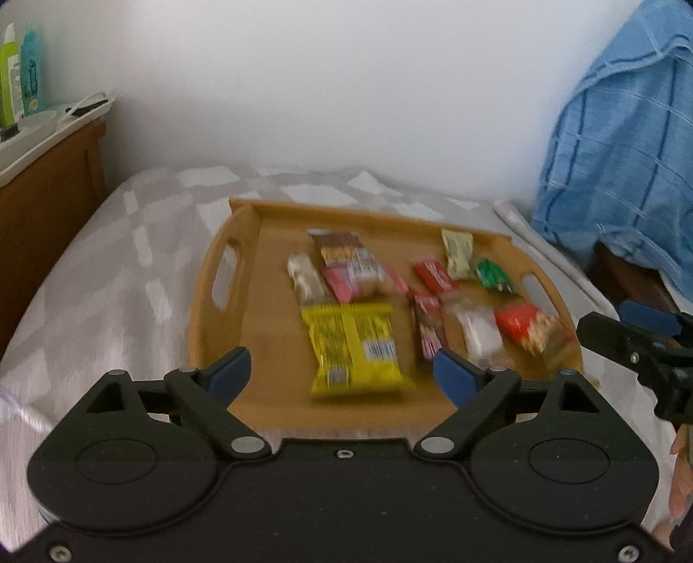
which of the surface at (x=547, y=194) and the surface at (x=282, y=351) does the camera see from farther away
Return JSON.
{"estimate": "surface at (x=547, y=194)"}
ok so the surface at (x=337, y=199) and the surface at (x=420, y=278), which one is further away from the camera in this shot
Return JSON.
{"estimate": "surface at (x=337, y=199)"}
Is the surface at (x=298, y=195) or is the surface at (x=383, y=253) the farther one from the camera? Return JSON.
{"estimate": "surface at (x=298, y=195)"}
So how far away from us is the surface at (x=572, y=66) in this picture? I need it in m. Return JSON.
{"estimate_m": 0.395}
